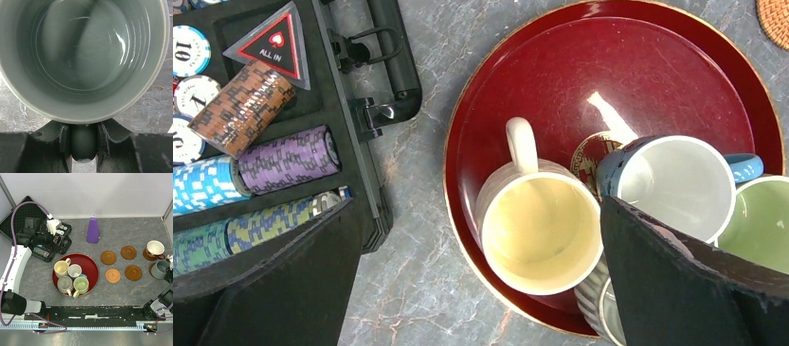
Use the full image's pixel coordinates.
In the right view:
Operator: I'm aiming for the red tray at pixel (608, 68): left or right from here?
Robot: Right
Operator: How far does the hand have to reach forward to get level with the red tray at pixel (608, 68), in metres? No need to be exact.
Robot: 0.22 m
